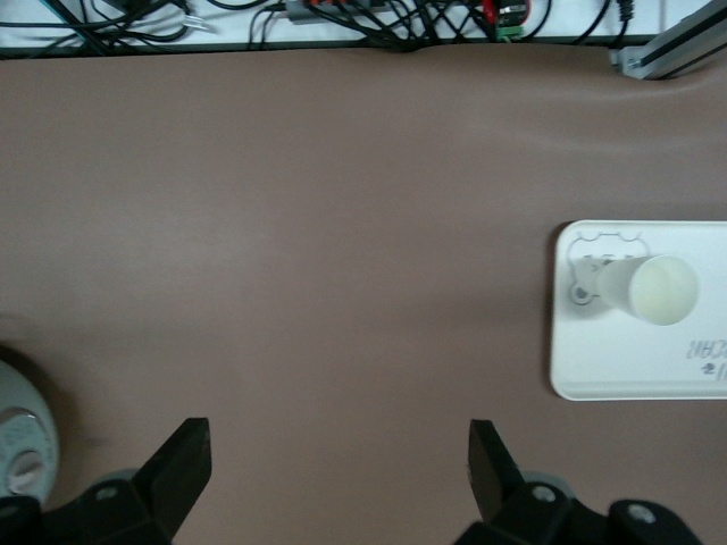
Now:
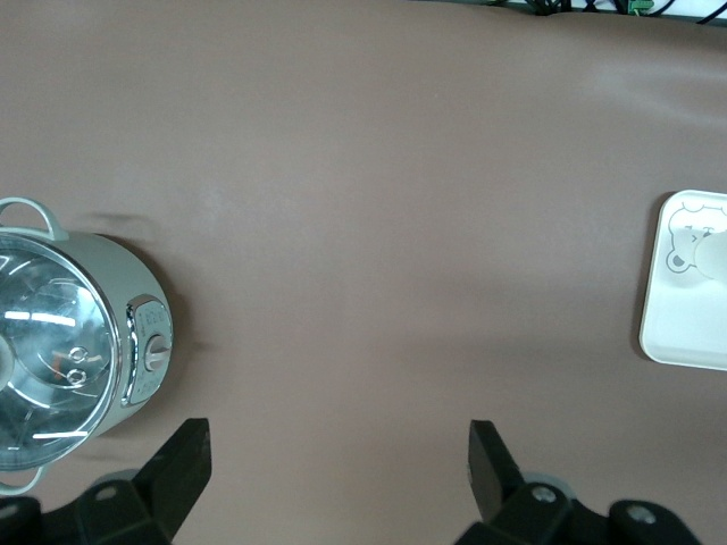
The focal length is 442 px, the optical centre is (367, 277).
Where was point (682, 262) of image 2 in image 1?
[585, 294]
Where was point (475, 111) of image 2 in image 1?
[351, 162]
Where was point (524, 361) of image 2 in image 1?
[435, 415]
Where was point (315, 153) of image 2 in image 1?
[186, 226]
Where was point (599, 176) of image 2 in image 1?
[489, 215]
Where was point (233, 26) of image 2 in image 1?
[78, 99]
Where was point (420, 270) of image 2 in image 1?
[314, 335]
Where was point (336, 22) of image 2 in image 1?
[190, 82]
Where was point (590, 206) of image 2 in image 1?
[484, 247]
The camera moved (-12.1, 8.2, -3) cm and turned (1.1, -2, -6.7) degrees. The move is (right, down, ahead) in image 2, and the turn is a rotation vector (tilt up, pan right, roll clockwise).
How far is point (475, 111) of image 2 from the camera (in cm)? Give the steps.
Same point in image 1: (351, 162)
Lens distortion: small
With the camera's turn undone = (351, 162) rotated by (-1.1, 2, 6.7) degrees = (379, 171)
Parallax in x = 379 - 475 = -96 px
Pixels from centre = 379 - 367 = 12 px
Depth = (focal length * move right - pixels from centre * move ahead) / parallax = (442 * (-12.1) - 12 * (-3)) / (-96) = (-5348.2 - (-36)) / (-96) = -5312.2 / (-96) = 55.3 cm
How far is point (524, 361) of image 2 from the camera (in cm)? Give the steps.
Same point in image 1: (435, 415)
Lens distortion: small
With the camera's turn undone = (435, 415) rotated by (-1.1, 2, 6.7) degrees = (434, 433)
Parallax in x = 434 - 524 = -90 px
Pixels from centre = 434 - 367 = 67 px
Depth = (focal length * move right - pixels from centre * move ahead) / parallax = (442 * (-12.1) - 67 * (-3)) / (-90) = (-5348.2 - (-201)) / (-90) = -5147.2 / (-90) = 57.2 cm
